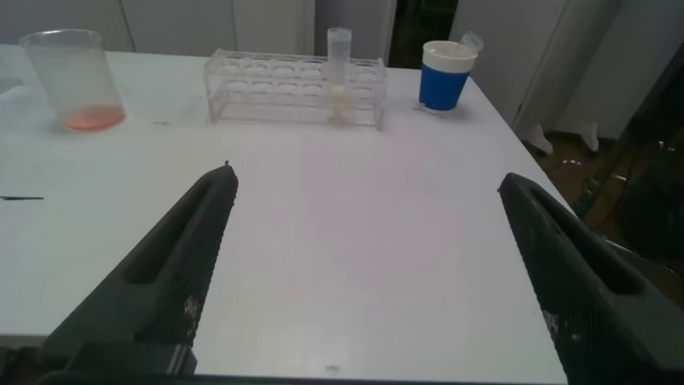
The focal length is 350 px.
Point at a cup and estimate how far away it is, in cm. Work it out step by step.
Location: (65, 52)
Edge pixels: (57, 30), (88, 130)
Apparent size = √((88 − 57)² + (130 − 30)²) = 105 px
Physical size ≈ 12.1 cm
Depth = focal length × physical size ÷ apparent size = 350 × 12.1 ÷ 105 = 40.3 cm
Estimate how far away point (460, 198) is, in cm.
38.5
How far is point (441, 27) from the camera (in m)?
2.325
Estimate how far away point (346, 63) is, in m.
0.466
